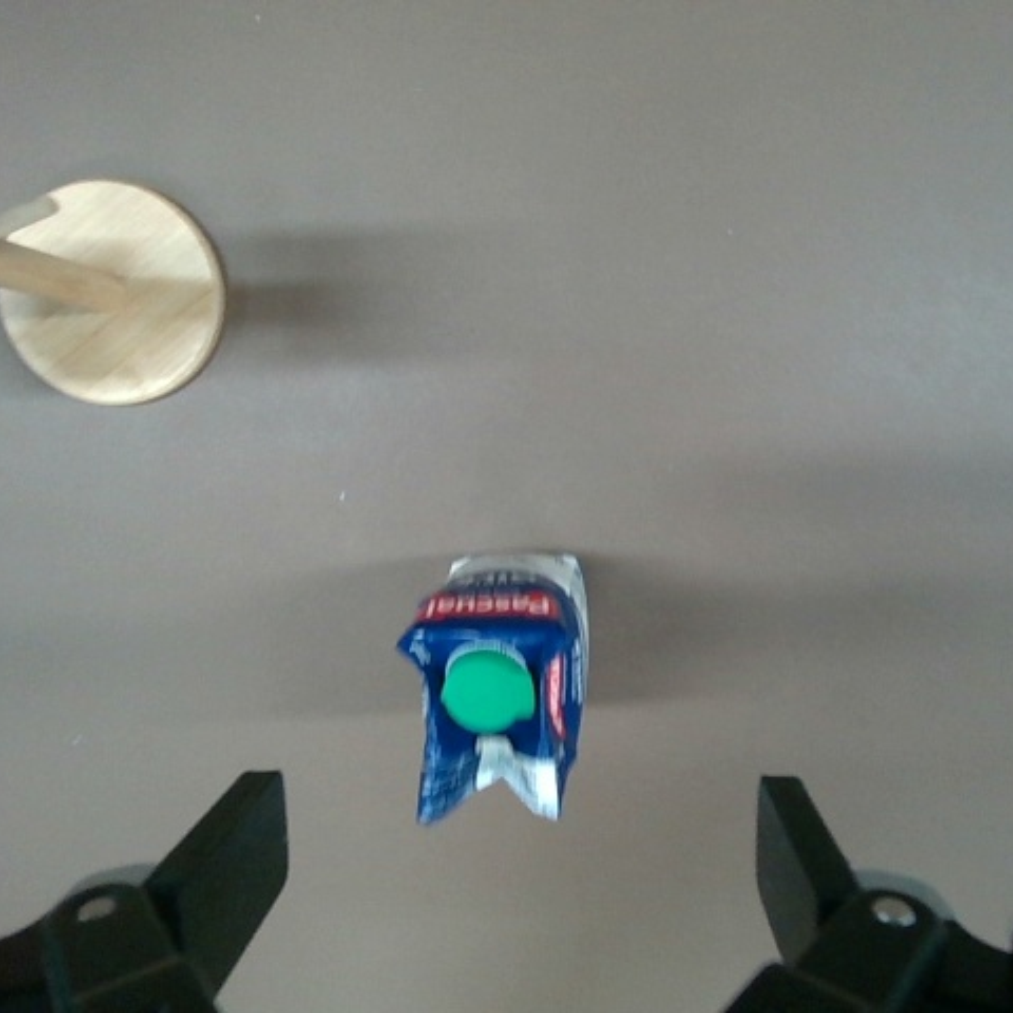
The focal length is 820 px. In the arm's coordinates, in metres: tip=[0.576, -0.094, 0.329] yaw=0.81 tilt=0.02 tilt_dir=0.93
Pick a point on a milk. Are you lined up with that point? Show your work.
Milk: pixel (494, 684)
Going straight down, the gripper lands at: (536, 644)
Gap right in the picture ~ -0.017 m
Gap up in the picture ~ -0.013 m
Picture right, in the arm's axes = (cos(yaw), sin(yaw)) = (cos(0.81), sin(0.81)) = (0.689, 0.724)
Picture up, in the arm's axes = (-sin(yaw), cos(yaw)) = (-0.724, 0.689)
Move = gap right * picture right + gap up * picture up = -0.017 * (0.689, 0.724) + (-0.013) * (-0.724, 0.689) = (-0.002, -0.021) m
New position = tip + move = (0.576, -0.094) + (-0.002, -0.021) = (0.574, -0.115) m
Distance to move = sqrt((-0.002)**2 + (-0.021)**2) = 0.021 m
Lined up (within 0.02 m)? 0.021 >= 0.02, so no
